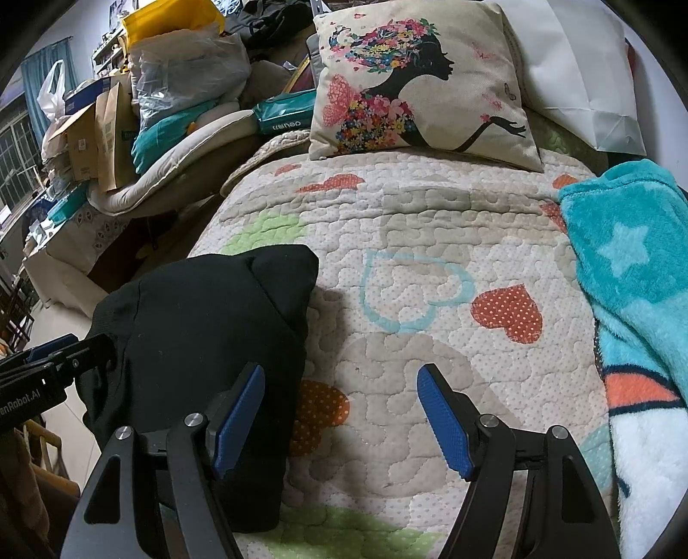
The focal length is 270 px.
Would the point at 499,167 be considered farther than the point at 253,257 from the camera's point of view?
Yes

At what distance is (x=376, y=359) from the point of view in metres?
0.18

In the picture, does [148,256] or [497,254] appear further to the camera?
[148,256]

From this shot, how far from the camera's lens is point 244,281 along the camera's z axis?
6.37 inches

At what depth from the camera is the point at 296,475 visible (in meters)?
0.13

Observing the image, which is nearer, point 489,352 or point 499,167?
point 489,352

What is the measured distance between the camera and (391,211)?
0.868 feet

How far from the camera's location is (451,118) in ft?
0.93

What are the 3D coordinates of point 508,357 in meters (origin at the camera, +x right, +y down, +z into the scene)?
(0.120, 0.044, 0.159)

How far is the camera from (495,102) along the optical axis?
256mm

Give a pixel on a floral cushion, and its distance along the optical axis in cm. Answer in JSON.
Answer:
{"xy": [413, 86], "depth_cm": 27.8}

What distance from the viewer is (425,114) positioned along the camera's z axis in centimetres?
29.5

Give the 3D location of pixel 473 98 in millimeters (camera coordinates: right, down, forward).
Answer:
(187, -278, 260)

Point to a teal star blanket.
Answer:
[637,280]

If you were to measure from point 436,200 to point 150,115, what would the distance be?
0.67 meters

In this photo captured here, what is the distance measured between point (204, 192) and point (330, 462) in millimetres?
576

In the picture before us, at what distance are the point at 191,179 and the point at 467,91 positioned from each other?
20.86 inches

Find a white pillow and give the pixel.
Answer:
(576,73)

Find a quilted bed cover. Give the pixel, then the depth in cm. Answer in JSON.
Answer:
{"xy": [430, 224], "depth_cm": 25.1}

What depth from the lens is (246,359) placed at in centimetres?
13.4

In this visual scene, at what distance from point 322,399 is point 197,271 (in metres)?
0.12
